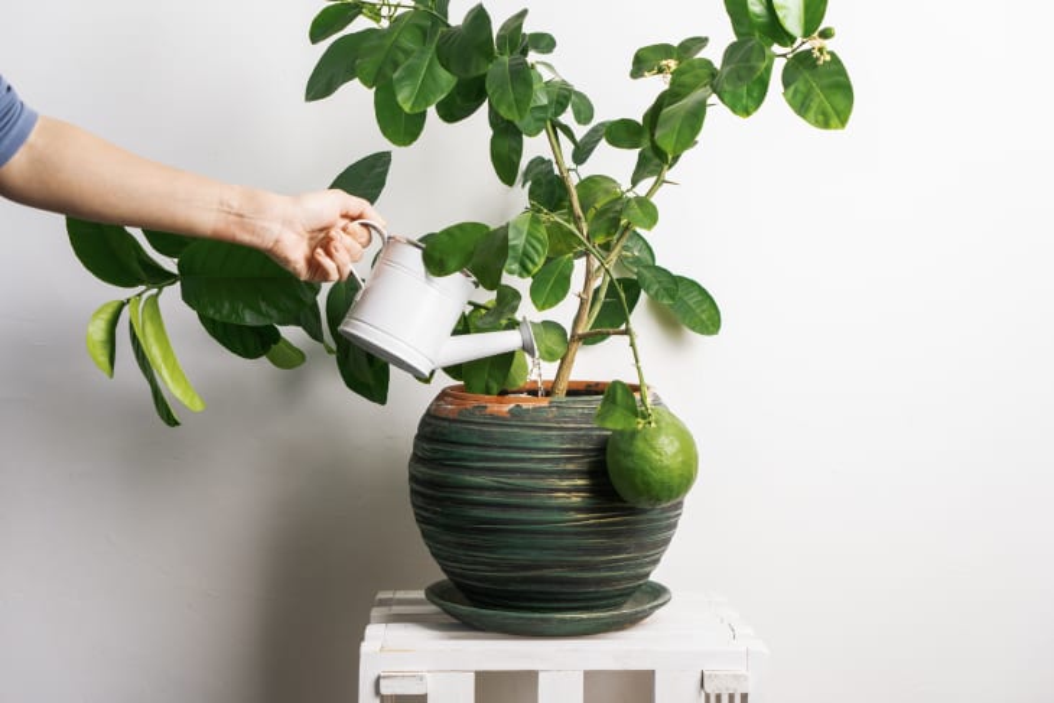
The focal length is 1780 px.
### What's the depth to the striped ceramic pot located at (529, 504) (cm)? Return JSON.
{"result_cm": 161.2}

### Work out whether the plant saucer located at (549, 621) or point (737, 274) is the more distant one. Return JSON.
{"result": "point (737, 274)"}

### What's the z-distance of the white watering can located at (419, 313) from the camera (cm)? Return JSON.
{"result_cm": 160.8}

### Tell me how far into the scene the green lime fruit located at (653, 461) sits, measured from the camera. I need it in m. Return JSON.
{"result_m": 1.569}

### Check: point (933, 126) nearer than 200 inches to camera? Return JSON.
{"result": true}

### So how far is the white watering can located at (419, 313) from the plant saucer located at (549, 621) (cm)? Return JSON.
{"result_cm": 30.7}

